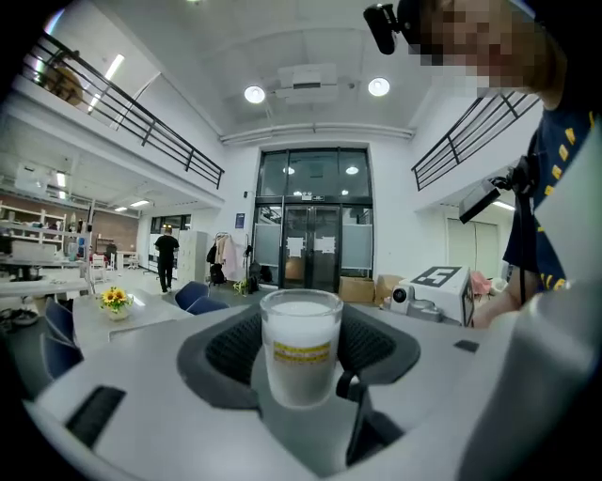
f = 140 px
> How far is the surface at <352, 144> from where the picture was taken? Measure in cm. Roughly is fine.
390cm
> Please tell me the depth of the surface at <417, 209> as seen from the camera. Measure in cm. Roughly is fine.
331cm
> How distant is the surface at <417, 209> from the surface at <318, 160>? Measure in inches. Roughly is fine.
131in
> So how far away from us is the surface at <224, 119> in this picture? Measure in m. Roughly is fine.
3.52m
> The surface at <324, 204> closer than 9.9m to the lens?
yes
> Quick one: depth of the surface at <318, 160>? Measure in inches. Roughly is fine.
167in
